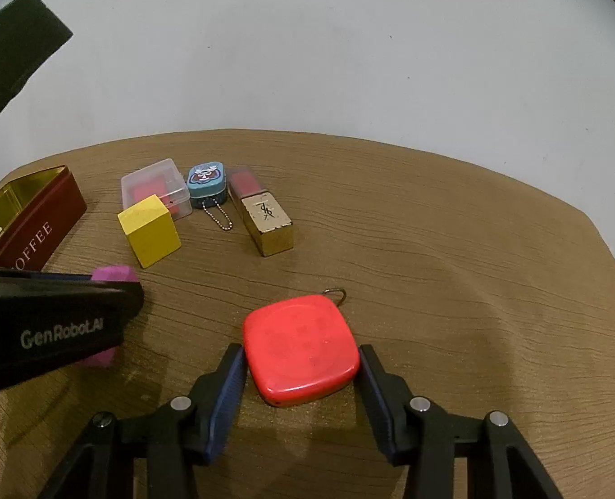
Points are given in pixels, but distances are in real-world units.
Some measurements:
> What distance separates the point at [318, 352] from the point at [138, 352]?
100 mm
> the point at [405, 323] further from lens than the point at [211, 169]
Write 1 for yes and 0 for no.
0
> depth from camera for the point at [159, 234]
161 mm
> Depth estimate for the point at [295, 145], please.
307 mm
> In this picture, how far from the camera is the point at [318, 352]?
107 mm
> How far back from the lens is the point at [181, 236]?
190 mm
> please estimate depth for the point at [138, 352]
126 mm
